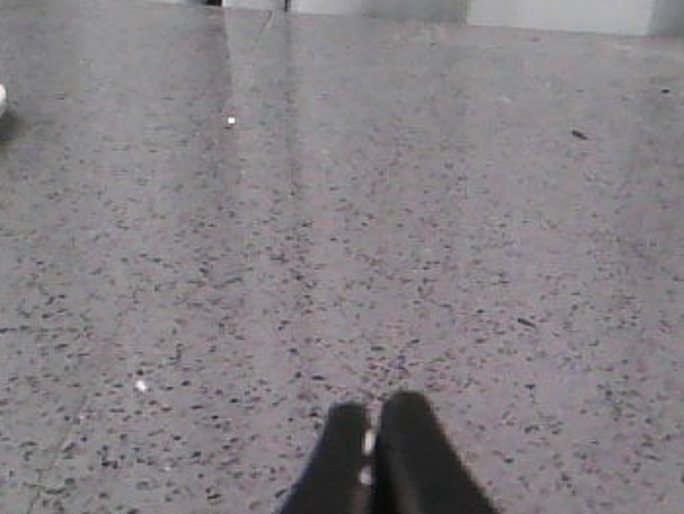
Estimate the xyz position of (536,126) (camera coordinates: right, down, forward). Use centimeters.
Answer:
(9.3, -6.2, 45.3)

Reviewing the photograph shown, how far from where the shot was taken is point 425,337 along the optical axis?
11.44 inches

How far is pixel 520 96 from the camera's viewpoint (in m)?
0.49

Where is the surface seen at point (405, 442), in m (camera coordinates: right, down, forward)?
(0.007, 0.019, 0.101)

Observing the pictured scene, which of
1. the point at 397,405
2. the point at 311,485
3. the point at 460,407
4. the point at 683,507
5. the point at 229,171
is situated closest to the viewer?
the point at 311,485

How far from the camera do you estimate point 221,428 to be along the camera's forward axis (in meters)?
0.25

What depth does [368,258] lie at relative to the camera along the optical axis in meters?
0.33

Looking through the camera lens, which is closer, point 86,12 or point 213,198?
point 213,198

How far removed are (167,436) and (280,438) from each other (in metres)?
0.03

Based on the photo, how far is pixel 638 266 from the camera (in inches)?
13.20

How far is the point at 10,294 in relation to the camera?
0.30 m

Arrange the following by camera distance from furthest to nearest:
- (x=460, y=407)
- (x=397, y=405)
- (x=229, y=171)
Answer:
1. (x=229, y=171)
2. (x=460, y=407)
3. (x=397, y=405)

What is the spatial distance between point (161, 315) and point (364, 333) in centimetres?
6.1

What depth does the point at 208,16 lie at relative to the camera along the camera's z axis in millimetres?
586

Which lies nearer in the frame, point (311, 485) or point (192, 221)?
point (311, 485)

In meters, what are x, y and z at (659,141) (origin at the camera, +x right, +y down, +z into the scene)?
(0.148, -0.054, 0.443)

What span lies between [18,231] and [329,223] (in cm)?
10.8

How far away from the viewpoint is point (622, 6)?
60.6 centimetres

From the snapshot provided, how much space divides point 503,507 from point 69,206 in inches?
7.89

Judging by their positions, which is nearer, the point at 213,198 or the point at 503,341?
the point at 503,341

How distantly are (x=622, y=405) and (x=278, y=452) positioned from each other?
0.10 meters

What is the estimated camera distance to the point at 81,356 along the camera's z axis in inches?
10.74

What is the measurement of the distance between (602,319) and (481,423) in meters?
0.07
